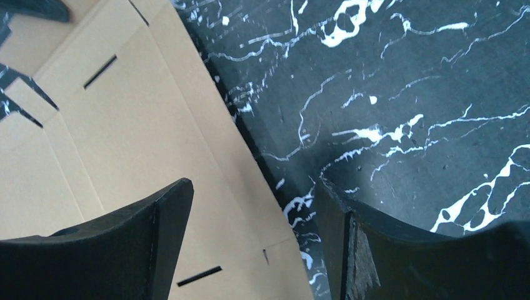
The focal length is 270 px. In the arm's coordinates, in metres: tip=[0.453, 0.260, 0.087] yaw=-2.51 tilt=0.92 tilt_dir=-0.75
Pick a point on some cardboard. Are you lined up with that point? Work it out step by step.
Cardboard: pixel (139, 131)
Where the gripper would land if lowered straight down: (276, 176)
Gap right in the picture ≈ -0.112 m
Gap up in the picture ≈ 0.038 m
Picture right, in the arm's axes = (cos(yaw), sin(yaw)) = (cos(-2.51), sin(-2.51)) = (-0.807, -0.590)
Picture up, in the arm's axes = (-sin(yaw), cos(yaw)) = (0.590, -0.807)
Move = gap right · picture right + gap up · picture up = -0.112 · (-0.807, -0.590) + 0.038 · (0.590, -0.807) = (0.113, 0.035) m
Target = tip + move = (0.453, 0.260) + (0.113, 0.035) = (0.566, 0.295) m
Distance to move = √(0.113² + 0.035²) = 0.118 m
Lined up (within 0.02 m)? 0.118 ≥ 0.02, so no
